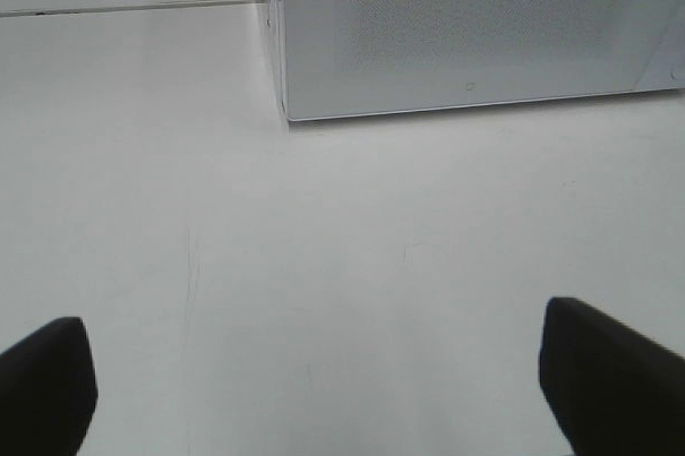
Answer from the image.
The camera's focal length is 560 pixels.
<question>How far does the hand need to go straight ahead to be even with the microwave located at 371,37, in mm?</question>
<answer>415</answer>
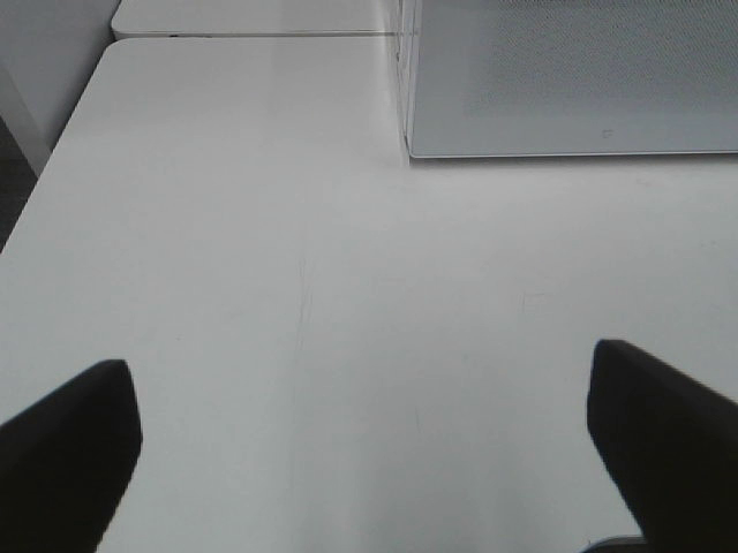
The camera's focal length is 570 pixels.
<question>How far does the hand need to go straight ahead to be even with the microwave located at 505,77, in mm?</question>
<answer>405</answer>
